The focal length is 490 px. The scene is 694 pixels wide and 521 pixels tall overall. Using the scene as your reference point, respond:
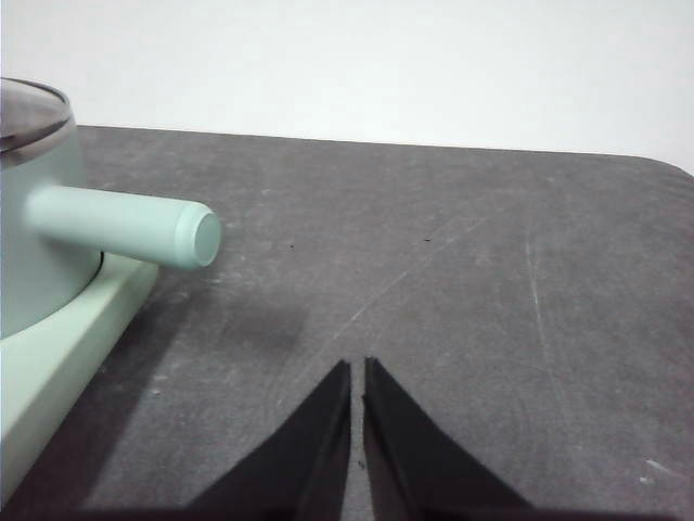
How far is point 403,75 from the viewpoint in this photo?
2.190 feet

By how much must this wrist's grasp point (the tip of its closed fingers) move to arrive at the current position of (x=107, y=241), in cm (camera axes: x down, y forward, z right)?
(-3.8, 10.3, -11.5)

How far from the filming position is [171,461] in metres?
0.247

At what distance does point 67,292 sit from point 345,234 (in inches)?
9.91

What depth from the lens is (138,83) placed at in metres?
0.679

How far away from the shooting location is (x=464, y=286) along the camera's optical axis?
0.399 m

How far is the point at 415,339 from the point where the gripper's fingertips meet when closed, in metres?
0.221

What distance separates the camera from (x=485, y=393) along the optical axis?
0.979 ft

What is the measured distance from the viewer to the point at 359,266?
41.6 cm

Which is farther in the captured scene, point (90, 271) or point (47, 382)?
point (90, 271)

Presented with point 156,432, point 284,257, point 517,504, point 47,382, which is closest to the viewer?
point 517,504

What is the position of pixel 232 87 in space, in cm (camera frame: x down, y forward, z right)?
(-23.8, 68.0, -17.1)

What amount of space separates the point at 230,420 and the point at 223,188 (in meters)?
0.328

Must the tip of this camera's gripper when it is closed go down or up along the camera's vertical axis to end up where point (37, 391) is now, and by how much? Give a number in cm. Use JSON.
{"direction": "down", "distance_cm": 2.7}

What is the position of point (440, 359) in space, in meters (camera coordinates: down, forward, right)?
(0.067, 0.323, 0.056)

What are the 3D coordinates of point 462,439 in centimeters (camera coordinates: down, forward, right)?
(9.9, 26.9, 5.9)

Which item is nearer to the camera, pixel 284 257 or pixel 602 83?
pixel 284 257

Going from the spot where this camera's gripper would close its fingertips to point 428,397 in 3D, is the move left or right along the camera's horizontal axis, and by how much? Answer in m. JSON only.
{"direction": "right", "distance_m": 0.043}

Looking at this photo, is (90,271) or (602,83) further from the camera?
(602,83)

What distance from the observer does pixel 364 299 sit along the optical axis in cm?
37.7

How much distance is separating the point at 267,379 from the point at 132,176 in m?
0.365

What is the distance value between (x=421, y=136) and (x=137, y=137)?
1.298 ft

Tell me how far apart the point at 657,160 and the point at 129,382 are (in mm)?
742

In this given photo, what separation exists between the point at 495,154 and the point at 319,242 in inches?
14.29

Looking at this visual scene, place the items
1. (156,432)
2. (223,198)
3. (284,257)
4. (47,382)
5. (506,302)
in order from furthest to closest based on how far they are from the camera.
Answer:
(223,198) → (284,257) → (506,302) → (156,432) → (47,382)

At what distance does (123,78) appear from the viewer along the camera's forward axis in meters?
0.676

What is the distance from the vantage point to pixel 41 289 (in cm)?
24.5
